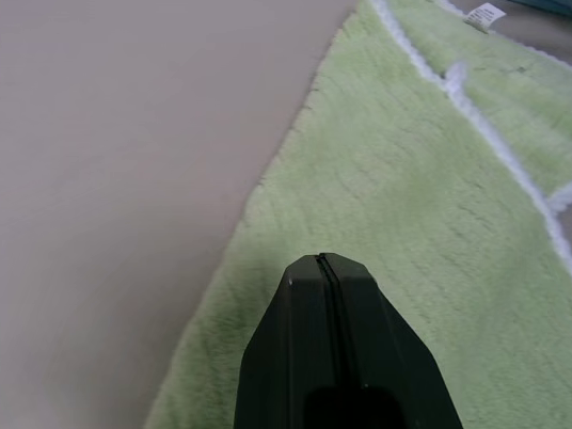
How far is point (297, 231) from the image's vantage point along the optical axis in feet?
0.479

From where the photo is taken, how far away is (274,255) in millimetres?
138

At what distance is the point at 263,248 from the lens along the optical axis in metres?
0.140

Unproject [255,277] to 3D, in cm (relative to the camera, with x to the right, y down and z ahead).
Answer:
(-1.0, 2.0, 13.0)

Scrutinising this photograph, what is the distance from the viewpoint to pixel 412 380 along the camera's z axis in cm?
6.0

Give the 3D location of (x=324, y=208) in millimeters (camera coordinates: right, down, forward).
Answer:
(14, -2, 154)

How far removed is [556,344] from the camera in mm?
142

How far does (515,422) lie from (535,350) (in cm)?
2.6

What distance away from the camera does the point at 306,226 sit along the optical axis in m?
0.148

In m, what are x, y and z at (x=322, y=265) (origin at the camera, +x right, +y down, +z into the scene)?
(0.007, 0.010, 0.086)

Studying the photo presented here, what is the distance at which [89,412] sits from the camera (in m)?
0.111

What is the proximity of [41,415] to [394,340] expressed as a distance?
0.106 m

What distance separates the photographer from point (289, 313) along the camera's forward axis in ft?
0.218

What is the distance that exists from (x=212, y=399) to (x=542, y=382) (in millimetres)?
107

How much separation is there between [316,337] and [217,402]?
0.163 feet

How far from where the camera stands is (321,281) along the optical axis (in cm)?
7.4

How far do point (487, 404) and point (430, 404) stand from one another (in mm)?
86
